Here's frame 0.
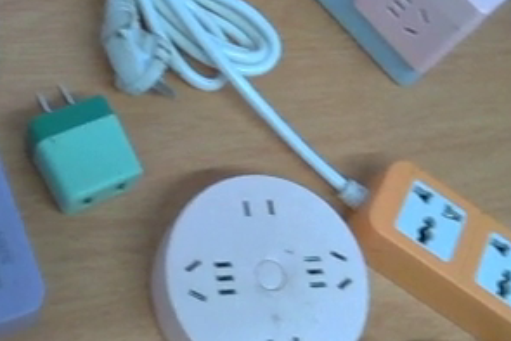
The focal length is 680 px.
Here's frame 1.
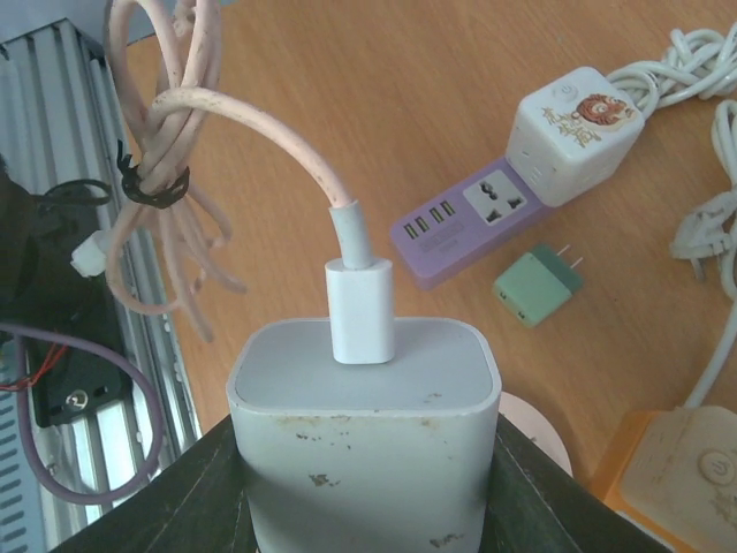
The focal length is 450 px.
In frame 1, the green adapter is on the right.
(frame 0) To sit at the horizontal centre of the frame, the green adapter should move right.
